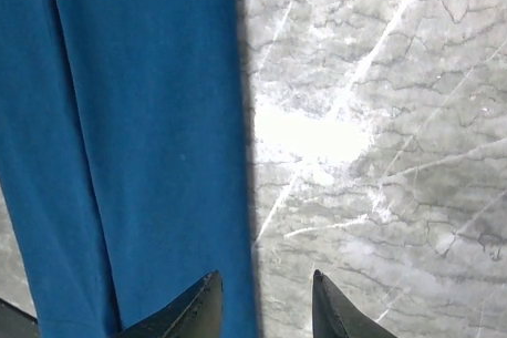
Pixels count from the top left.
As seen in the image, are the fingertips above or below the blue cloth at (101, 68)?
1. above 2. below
2
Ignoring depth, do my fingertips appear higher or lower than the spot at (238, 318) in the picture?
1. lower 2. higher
2
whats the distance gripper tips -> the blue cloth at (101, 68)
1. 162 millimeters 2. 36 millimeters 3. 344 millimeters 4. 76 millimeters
1
